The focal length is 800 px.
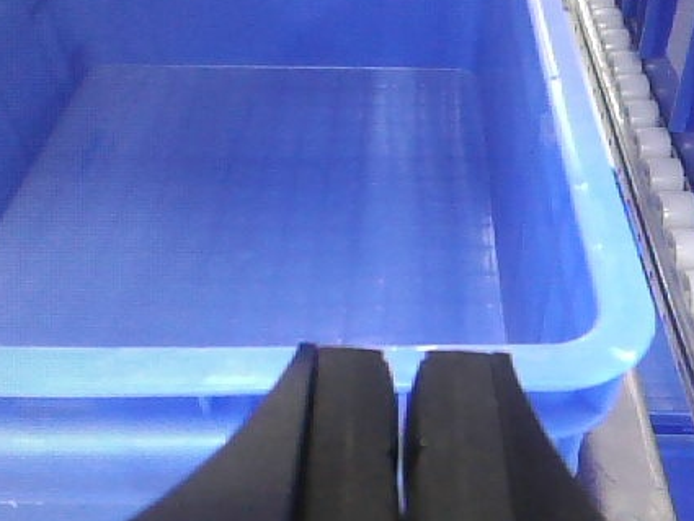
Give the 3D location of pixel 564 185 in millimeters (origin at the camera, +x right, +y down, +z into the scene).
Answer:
(74, -26, 271)

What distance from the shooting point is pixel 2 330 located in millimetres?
430

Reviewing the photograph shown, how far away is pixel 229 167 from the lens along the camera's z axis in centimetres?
53.1

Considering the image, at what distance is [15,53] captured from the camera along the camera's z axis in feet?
1.69

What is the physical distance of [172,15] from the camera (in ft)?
1.95

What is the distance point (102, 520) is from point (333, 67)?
0.43 meters

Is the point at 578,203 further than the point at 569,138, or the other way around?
the point at 569,138

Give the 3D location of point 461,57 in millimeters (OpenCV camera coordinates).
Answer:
(85, -152, 593)

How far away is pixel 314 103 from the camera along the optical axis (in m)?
0.58

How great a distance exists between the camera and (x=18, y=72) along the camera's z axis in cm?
51.8

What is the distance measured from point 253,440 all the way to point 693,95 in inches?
19.04

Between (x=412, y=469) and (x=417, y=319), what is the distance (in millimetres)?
334

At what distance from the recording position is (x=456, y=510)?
87 millimetres

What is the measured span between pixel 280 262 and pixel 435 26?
0.765ft

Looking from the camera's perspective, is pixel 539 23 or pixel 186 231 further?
pixel 186 231

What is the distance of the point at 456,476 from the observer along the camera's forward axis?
92 mm

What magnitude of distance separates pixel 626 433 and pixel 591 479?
3.1cm

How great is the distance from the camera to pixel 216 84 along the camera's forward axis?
0.60 meters

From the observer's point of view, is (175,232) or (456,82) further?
(456,82)

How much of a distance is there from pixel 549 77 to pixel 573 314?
108 mm

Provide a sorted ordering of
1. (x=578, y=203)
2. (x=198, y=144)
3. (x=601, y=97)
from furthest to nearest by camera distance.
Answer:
(x=601, y=97) > (x=198, y=144) > (x=578, y=203)

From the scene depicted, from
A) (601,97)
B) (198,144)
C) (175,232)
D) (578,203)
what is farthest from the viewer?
(601,97)

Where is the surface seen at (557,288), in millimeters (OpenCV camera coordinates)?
(74, 10, 279)
